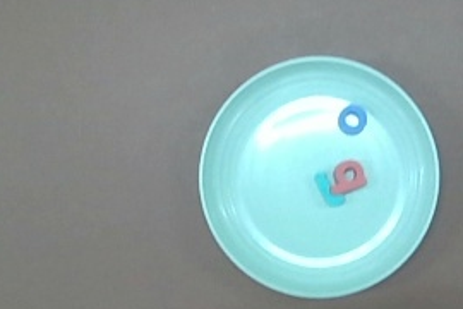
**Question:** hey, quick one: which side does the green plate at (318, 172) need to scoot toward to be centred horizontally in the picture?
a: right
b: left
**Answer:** b

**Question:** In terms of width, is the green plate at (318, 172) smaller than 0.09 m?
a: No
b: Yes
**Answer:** a

